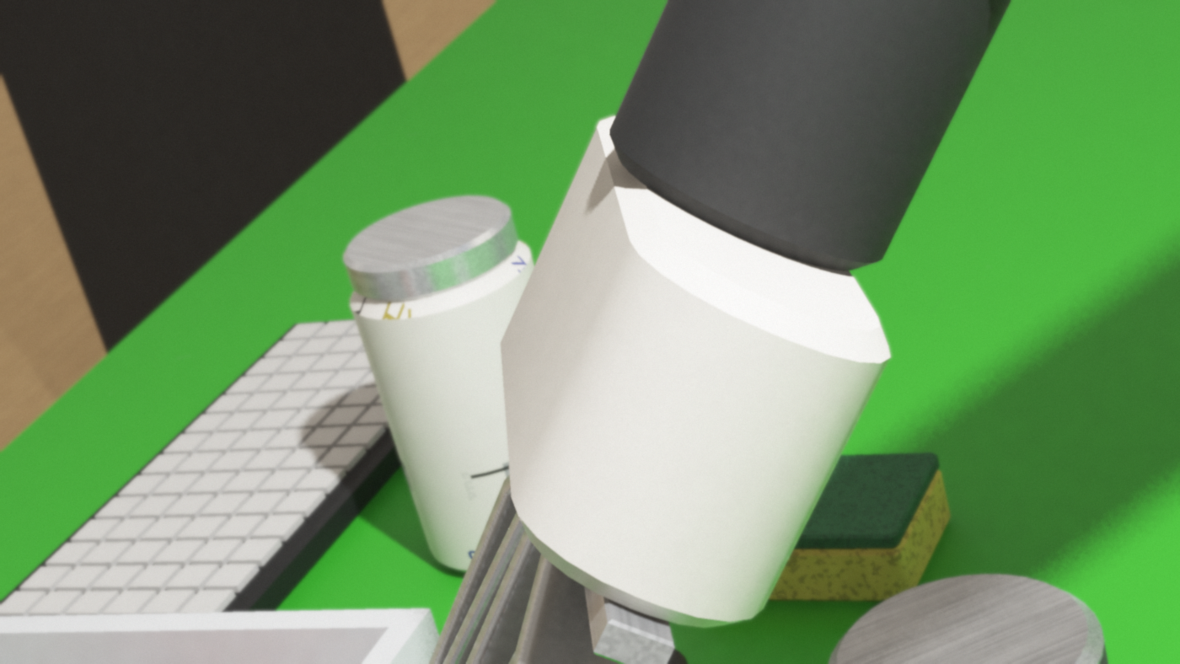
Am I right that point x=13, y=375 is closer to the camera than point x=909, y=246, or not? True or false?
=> False
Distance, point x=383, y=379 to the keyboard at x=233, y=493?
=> 15.2cm
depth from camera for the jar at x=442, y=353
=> 80.2cm
